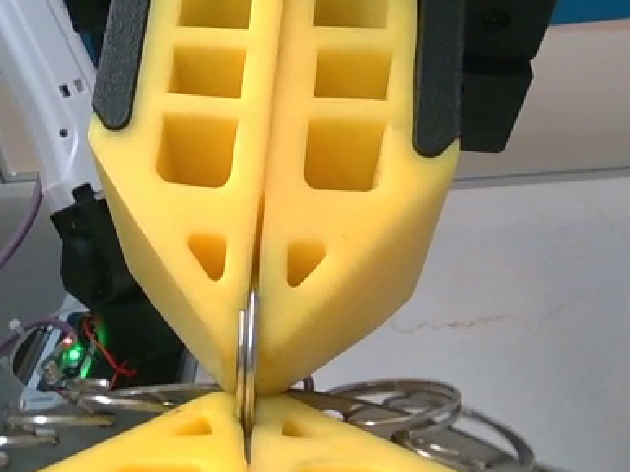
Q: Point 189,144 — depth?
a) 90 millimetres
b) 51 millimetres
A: a) 90 millimetres
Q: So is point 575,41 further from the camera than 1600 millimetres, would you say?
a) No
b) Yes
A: a) No
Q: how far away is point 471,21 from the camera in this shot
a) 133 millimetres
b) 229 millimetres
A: a) 133 millimetres
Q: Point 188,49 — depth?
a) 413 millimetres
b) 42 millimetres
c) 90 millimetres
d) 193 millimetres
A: c) 90 millimetres
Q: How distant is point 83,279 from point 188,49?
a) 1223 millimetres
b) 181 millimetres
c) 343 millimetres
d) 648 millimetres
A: c) 343 millimetres
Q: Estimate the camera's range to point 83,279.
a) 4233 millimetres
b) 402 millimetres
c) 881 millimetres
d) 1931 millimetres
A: b) 402 millimetres
